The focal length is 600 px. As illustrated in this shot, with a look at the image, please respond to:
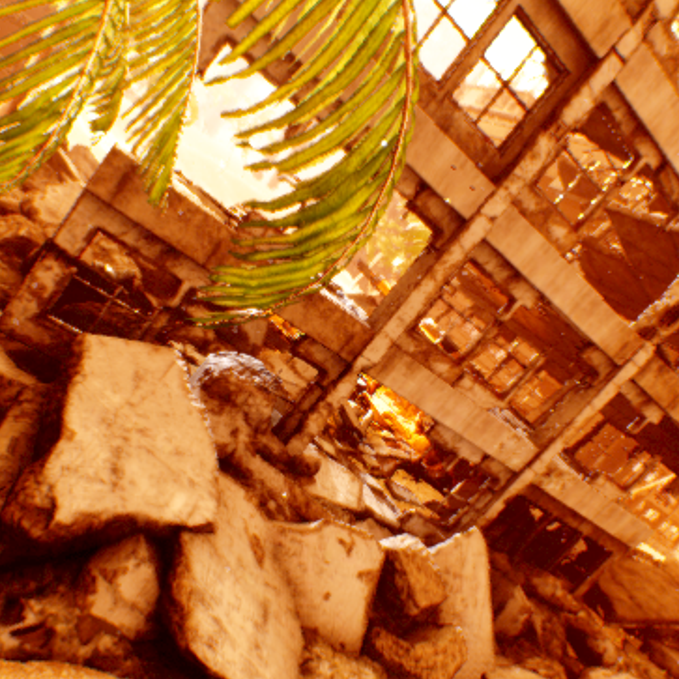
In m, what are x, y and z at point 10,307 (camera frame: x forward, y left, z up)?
(8.34, 4.58, 0.42)

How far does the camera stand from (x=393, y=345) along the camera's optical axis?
10449 millimetres

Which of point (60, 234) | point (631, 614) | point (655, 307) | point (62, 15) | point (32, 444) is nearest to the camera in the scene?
point (62, 15)

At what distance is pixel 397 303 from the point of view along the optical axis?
33.1 feet

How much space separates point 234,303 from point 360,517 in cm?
1013

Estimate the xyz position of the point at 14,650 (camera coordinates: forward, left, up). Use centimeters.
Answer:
(575, 322, -308)

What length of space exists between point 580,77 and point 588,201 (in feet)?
56.8

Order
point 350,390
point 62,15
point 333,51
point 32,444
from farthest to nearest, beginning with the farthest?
point 350,390
point 32,444
point 62,15
point 333,51

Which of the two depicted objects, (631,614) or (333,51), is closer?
(333,51)

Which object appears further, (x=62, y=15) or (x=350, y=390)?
(x=350, y=390)

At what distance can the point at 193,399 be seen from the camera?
8452 mm

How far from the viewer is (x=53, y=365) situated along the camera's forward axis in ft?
30.7

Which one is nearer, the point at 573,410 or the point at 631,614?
the point at 573,410

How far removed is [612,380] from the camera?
12200 mm

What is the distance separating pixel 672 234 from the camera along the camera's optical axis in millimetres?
14858

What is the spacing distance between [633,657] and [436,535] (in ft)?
27.6

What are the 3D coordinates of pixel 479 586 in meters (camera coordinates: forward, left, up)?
(11.20, -2.68, -4.75)

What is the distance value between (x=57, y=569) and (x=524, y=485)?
953 cm

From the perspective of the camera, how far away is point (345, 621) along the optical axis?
8.78 meters

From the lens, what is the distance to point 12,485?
6.32m

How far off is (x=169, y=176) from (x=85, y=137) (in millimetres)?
34709

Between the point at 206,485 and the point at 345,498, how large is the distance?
14.5ft

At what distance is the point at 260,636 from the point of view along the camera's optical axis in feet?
24.1
